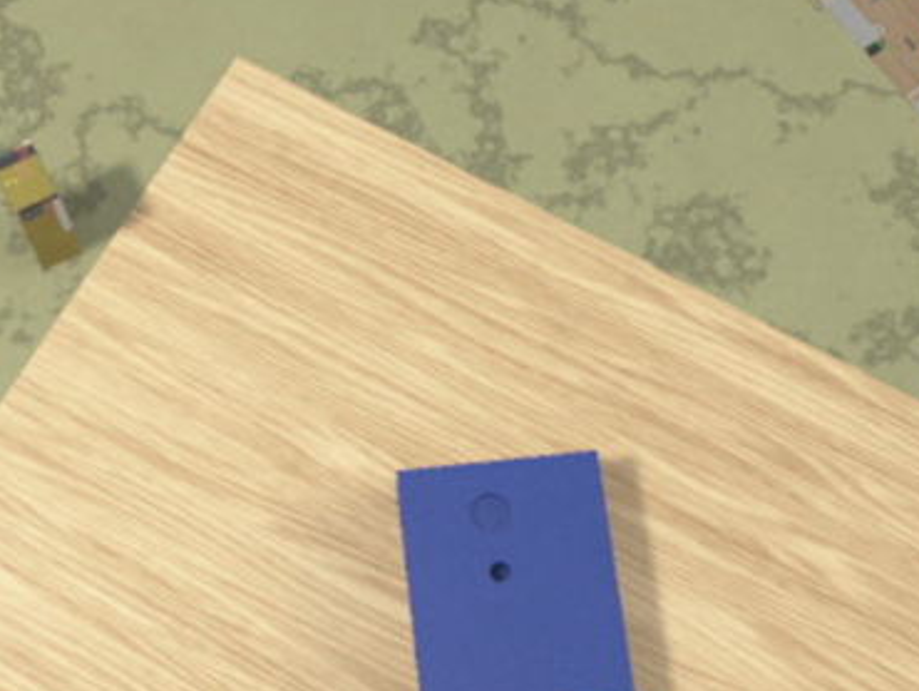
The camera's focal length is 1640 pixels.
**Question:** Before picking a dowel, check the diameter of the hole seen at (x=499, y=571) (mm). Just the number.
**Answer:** 10

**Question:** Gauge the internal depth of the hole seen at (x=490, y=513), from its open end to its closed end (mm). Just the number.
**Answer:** 3

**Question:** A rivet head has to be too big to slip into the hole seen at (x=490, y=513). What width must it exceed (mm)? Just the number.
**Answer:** 19

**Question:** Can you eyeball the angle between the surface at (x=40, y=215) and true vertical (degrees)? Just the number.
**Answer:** 1

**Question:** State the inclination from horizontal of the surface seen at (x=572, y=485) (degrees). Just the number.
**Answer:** 0

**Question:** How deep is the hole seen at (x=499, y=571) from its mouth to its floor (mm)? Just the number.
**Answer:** 9

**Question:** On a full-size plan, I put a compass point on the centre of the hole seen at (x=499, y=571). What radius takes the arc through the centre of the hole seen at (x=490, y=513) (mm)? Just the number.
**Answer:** 28

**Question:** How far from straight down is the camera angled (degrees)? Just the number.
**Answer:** 21

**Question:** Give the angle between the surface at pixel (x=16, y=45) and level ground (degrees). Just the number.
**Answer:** 0

